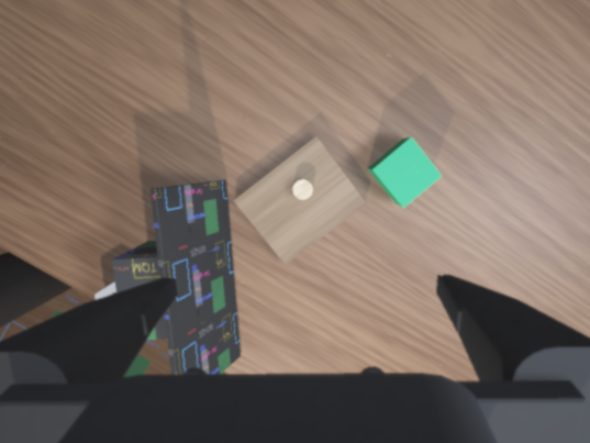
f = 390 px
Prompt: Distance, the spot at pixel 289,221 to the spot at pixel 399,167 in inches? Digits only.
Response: 4.2

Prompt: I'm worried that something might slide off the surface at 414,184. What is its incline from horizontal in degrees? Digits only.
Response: 0

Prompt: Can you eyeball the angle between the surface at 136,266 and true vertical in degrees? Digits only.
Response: 90

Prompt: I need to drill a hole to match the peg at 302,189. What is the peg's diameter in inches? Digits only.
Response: 0.7

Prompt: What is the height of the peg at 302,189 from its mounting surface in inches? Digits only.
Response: 0.3

